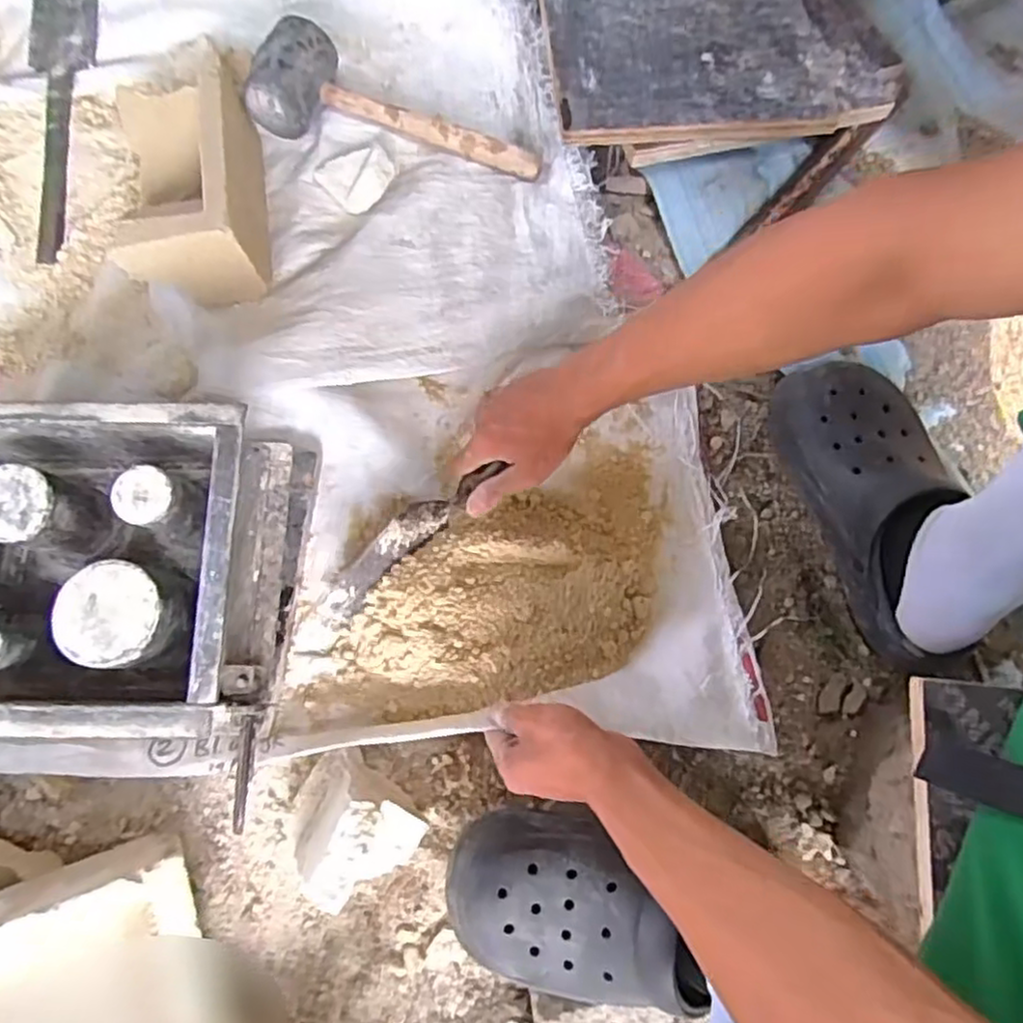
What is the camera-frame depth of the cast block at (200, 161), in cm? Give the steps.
Opposite edges: (208, 48), (226, 307)
True size parallel to the image plane ≈ 23.4 cm
Size in pixels = √((226 − 208)² + (307 − 48)²) = 260 px
Focal length ≈ 690 px
Depth = focal length × true size / size in pixels = 690 × 23.4 / 260 = 62.1 cm
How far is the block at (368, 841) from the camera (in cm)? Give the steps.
Opposite edges: (300, 889), (414, 806)
True size parallel to the image plane ≈ 10.6 cm
Size in pixels = √((414 − 300)² + (889 − 806)²) = 141 px
Depth = focal length × true size / size in pixels = 690 × 10.6 / 141 = 51.9 cm
